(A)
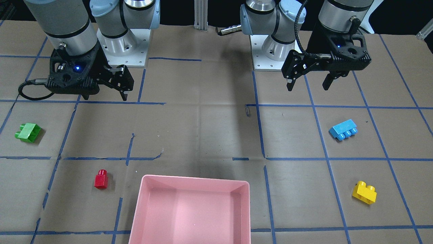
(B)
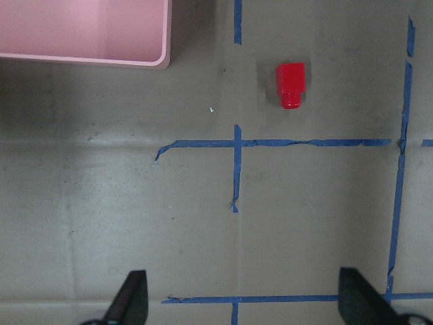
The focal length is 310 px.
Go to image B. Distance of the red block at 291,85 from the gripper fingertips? roughly 304 mm
